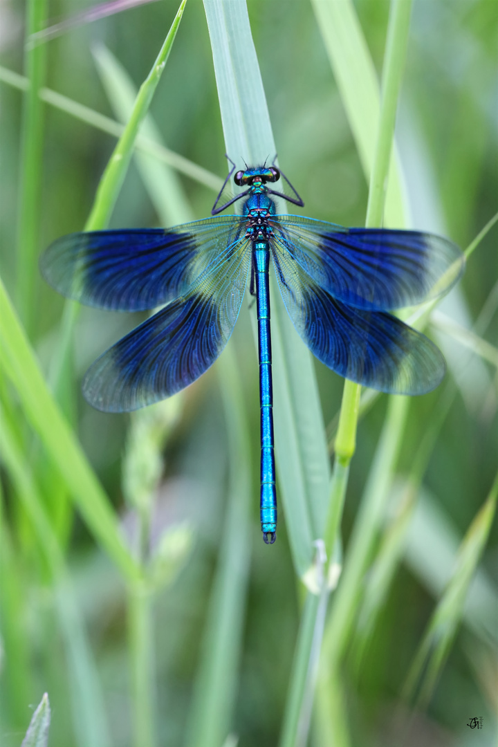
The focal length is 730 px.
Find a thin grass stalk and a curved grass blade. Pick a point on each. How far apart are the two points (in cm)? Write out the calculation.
Thin grass stalk: pixel (349, 386), depth ~ 8.0 cm
Curved grass blade: pixel (146, 164), depth ~ 12.0 cm
Gap across the image ~ 4.5 cm
Depth gap = 12.0 - 8.0 = 4.0 cm
Distance = sqrt(gap across the image**2 + depth gap**2) = sqrt(4.5**2 + 4.0**2) = 6.0 cm
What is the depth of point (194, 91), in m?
0.158
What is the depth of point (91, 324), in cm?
16.1
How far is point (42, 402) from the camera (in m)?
0.090
